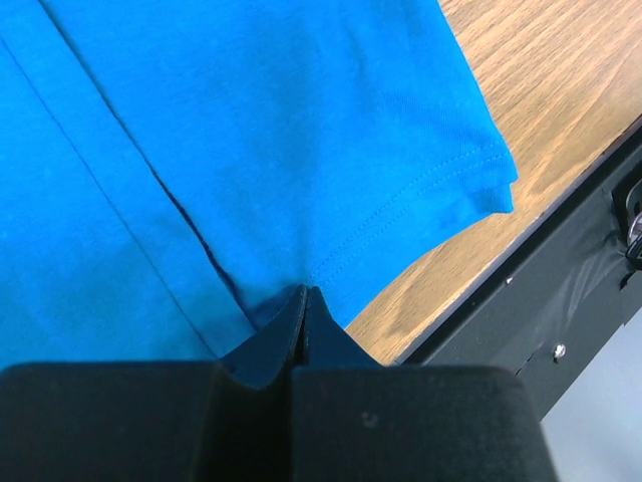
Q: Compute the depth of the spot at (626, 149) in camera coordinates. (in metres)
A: around 0.243 m
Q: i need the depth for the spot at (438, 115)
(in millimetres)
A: around 154 mm
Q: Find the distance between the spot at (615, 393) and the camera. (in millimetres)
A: around 318 mm
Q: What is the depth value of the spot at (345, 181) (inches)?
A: around 5.9 in
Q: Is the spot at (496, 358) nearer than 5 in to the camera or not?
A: no
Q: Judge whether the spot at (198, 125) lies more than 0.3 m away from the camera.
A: no
